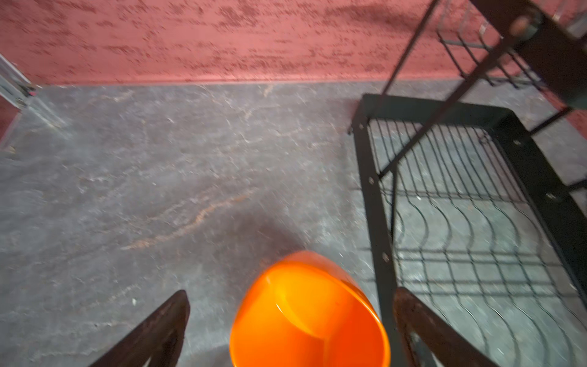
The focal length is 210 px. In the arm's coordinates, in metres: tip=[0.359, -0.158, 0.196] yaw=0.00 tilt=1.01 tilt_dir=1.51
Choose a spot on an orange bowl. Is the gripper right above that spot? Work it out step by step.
Orange bowl: at (306, 321)
Going straight down, the gripper lands at: (275, 310)
Error right in the image ≈ 0.032 m
Error up in the image ≈ -0.011 m
Image right, in the arm's axes = (cos(yaw), sin(yaw)) = (cos(0.00), sin(0.00)) = (1.000, 0.000)
Image up, in the arm's axes = (-sin(yaw), cos(yaw)) = (0.000, 1.000)
Move = error right × image right + error up × image up = 0.032 × (1.000, 0.000) + (-0.011) × (0.000, 1.000) = (0.032, -0.011) m
Goal = tip + move = (0.359, -0.158) + (0.032, -0.011) = (0.391, -0.169) m
Length of the move = √(0.032² + (-0.011)²) = 0.034 m
Lined up (within 0.02 m)? 0.034 ≥ 0.02, so no
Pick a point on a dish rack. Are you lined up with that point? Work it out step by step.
Dish rack: at (478, 220)
Going straight down, the gripper lands at: (275, 310)
Error right in the image ≈ 0.324 m
Error up in the image ≈ 0.114 m
Image right, in the arm's axes = (cos(yaw), sin(yaw)) = (cos(0.00), sin(0.00)) = (1.000, 0.000)
Image up, in the arm's axes = (-sin(yaw), cos(yaw)) = (0.000, 1.000)
Move = error right × image right + error up × image up = 0.324 × (1.000, 0.000) + 0.114 × (0.000, 1.000) = (0.324, 0.114) m
Goal = tip + move = (0.359, -0.158) + (0.324, 0.114) = (0.683, -0.044) m
Length of the move = √(0.324² + 0.114²) = 0.343 m
Lined up (within 0.02 m)? 0.343 ≥ 0.02, so no
